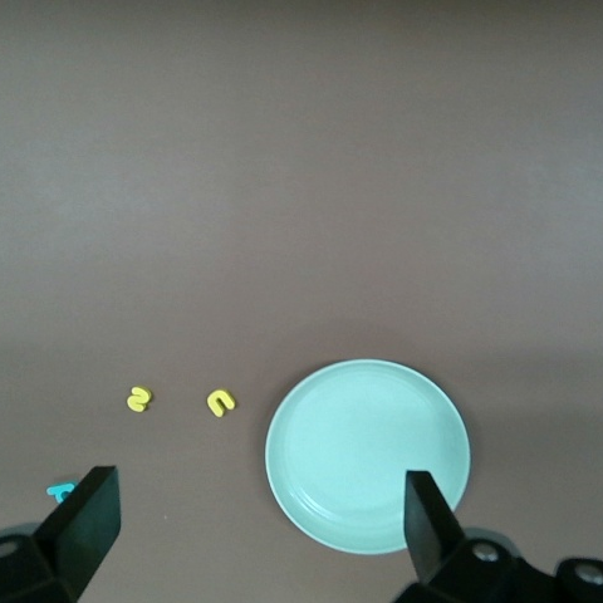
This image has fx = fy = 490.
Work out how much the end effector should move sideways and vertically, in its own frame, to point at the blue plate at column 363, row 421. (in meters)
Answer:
0.079 meters to the right / 0.096 meters down
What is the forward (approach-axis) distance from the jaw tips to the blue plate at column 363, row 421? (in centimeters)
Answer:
About 31.5 centimeters
